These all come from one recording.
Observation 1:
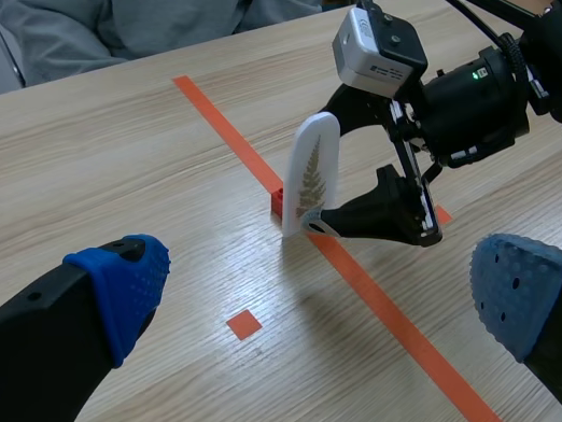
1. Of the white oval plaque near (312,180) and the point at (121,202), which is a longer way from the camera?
The point at (121,202).
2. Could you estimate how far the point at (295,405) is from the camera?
Around 28.3 cm.
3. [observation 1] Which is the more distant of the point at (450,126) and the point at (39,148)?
The point at (39,148).
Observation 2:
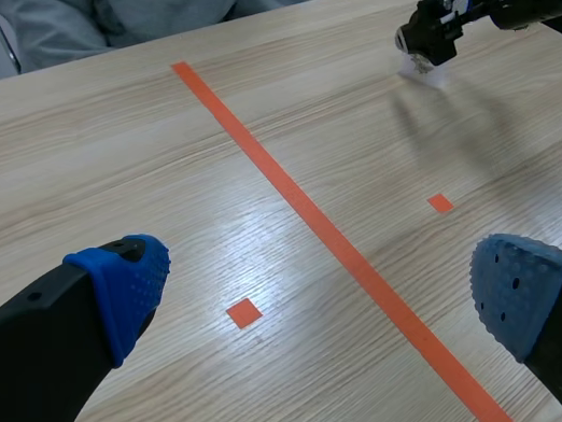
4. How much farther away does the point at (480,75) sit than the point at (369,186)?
Around 12.0 cm.
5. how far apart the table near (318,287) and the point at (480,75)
Around 36.7 cm.
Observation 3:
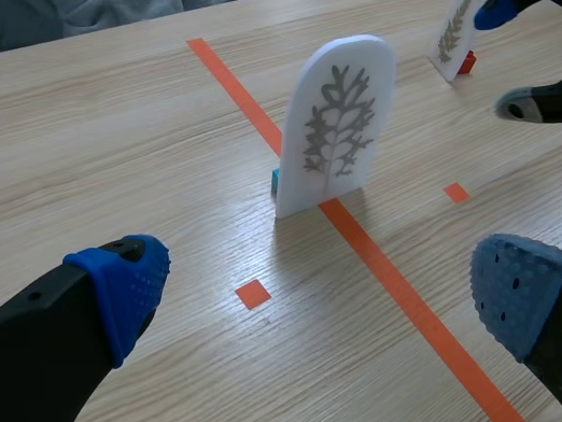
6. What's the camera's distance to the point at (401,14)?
Around 56.2 cm.
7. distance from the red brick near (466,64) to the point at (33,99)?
Around 46.5 cm.
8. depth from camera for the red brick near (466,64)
Around 48.6 cm.
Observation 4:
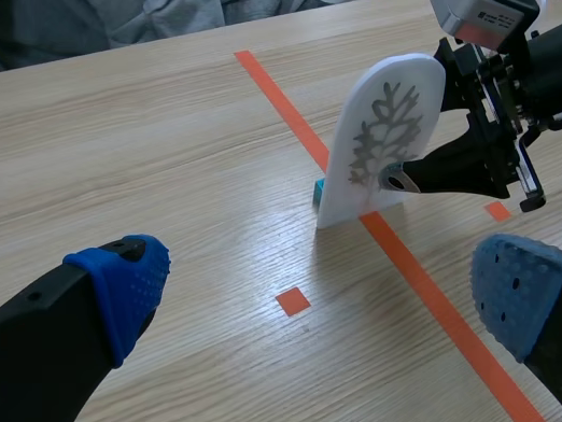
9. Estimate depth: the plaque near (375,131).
Around 30.0 cm.
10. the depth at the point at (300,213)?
Around 37.5 cm.
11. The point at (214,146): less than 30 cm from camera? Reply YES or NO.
NO.
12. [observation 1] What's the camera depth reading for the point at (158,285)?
Around 10.8 cm.
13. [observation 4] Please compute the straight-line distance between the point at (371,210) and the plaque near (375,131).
Around 9.5 cm.
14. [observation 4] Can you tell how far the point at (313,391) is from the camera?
Around 28.3 cm.
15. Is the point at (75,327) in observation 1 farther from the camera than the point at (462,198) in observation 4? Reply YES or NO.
NO.
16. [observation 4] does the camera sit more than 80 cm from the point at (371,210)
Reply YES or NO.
NO.
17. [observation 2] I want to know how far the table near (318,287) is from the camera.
Around 33.5 cm.
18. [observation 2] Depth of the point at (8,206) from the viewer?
Around 37.2 cm.
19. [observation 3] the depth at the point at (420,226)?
Around 36.4 cm.
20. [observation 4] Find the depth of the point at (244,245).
Around 35.3 cm.
